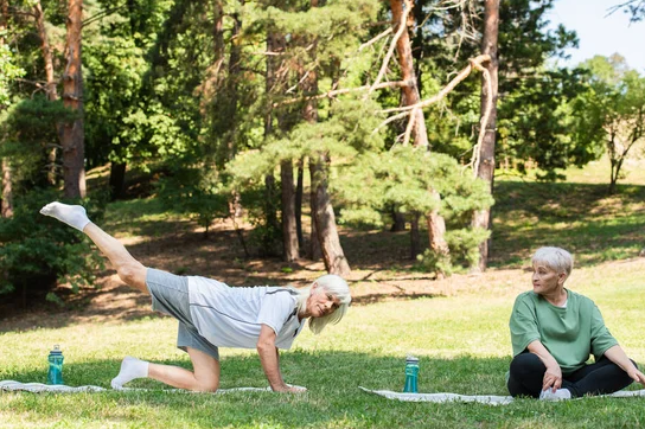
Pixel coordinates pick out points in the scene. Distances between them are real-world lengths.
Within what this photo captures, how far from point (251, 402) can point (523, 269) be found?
17.8 m

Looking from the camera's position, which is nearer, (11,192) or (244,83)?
(244,83)

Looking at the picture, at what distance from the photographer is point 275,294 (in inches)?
258

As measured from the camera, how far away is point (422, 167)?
18.2 m

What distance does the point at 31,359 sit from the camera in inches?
401

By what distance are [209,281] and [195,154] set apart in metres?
21.8

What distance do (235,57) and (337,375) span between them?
51.9ft

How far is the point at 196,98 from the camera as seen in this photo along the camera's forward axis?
2592cm

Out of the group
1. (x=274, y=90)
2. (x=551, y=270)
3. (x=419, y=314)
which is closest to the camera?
(x=551, y=270)

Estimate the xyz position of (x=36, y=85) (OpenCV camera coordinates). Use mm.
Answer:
(-9495, -4265, 27494)

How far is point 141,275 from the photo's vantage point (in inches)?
259

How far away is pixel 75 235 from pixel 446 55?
41.8 ft

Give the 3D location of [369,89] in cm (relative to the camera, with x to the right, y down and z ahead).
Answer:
(111, -296, 1961)

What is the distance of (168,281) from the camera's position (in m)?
6.59

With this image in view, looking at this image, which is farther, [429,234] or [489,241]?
[489,241]

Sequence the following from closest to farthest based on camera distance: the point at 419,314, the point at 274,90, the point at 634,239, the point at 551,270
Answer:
the point at 551,270, the point at 419,314, the point at 274,90, the point at 634,239

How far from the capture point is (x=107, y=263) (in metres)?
27.8

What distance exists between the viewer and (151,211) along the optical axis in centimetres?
3799

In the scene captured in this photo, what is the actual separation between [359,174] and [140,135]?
19137 millimetres

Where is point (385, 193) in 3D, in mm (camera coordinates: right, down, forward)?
(1350, -441, 17595)

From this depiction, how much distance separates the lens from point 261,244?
2859 centimetres

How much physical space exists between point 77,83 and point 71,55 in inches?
34.1

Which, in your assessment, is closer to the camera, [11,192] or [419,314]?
[419,314]
